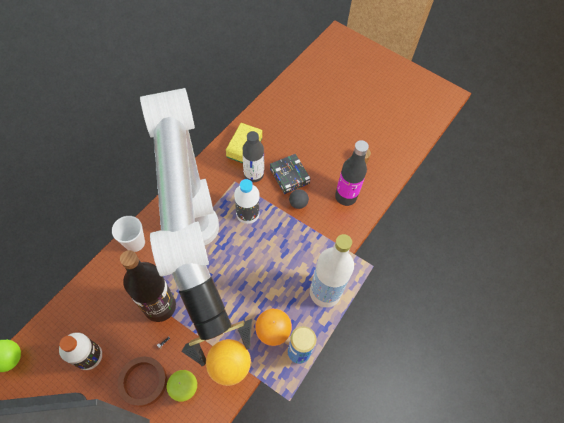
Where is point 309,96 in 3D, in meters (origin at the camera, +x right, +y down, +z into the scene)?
(0.082, -0.347, 1.451)

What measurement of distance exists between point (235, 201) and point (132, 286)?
0.341 m

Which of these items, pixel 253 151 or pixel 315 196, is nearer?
pixel 253 151

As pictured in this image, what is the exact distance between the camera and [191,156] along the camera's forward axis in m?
1.018

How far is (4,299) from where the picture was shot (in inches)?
79.56

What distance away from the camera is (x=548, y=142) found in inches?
98.53

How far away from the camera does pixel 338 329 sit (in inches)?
79.21

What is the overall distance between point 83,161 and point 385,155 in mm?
1604

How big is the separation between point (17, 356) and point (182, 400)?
37.2 centimetres

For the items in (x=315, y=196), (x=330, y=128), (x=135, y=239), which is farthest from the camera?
(x=330, y=128)

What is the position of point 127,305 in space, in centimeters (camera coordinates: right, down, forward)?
(-36.3, 22.2, 113.6)

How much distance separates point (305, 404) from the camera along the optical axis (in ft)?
6.142

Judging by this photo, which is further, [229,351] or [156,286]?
[156,286]

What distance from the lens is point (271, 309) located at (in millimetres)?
1079

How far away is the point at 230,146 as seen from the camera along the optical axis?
1311 millimetres

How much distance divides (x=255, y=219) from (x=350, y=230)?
0.248 metres

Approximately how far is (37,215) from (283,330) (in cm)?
162.7

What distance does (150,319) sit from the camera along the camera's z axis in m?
1.114

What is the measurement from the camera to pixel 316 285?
1.061m

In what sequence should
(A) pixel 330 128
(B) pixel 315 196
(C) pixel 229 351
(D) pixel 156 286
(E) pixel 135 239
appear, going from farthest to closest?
(A) pixel 330 128, (B) pixel 315 196, (E) pixel 135 239, (D) pixel 156 286, (C) pixel 229 351

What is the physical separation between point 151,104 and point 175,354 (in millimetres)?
554

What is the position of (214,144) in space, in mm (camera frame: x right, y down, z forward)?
(-190, -188, 1357)
